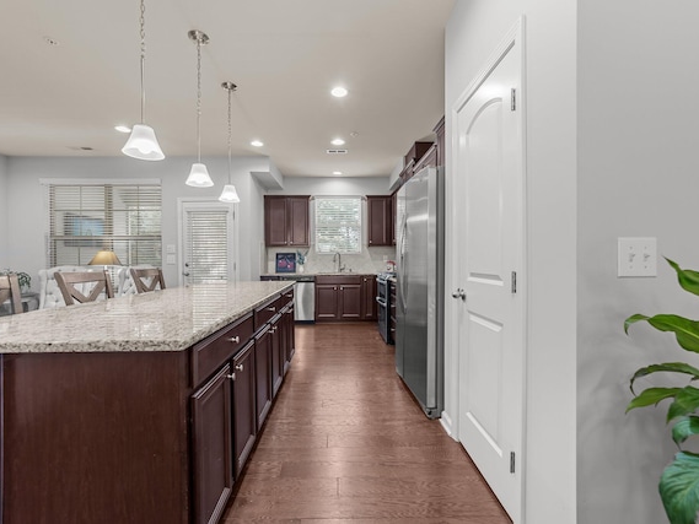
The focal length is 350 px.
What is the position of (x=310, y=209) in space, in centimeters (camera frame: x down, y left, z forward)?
(-100, 76, 665)

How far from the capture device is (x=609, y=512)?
111 cm

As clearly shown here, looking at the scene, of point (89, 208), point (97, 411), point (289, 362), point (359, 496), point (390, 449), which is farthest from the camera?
point (89, 208)

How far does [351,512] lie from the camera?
1.58 m

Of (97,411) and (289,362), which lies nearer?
(97,411)

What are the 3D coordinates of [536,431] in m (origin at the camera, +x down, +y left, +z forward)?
(0.63, -0.69, 1.32)

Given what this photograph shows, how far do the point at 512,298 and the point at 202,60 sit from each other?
292 centimetres

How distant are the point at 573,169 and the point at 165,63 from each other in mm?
3112

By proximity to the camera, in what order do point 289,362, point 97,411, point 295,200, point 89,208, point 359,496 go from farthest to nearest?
point 295,200 → point 89,208 → point 289,362 → point 359,496 → point 97,411

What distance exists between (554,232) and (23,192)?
7.02 metres

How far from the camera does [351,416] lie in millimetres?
2517

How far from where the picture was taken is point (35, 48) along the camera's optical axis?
8.50 feet

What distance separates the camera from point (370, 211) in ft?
21.9

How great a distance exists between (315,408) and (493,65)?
244 cm

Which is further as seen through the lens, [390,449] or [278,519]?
[390,449]

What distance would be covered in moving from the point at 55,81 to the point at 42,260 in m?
3.43

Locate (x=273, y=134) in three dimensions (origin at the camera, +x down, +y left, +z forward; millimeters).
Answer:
(-1629, 978, 4447)

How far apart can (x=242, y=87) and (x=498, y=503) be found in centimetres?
362

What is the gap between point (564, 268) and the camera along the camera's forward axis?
1157 millimetres

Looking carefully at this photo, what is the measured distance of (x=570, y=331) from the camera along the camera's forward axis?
3.71 ft

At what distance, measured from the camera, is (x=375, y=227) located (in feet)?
21.9

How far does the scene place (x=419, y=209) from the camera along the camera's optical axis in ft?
8.78

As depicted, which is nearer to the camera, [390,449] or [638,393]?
[638,393]
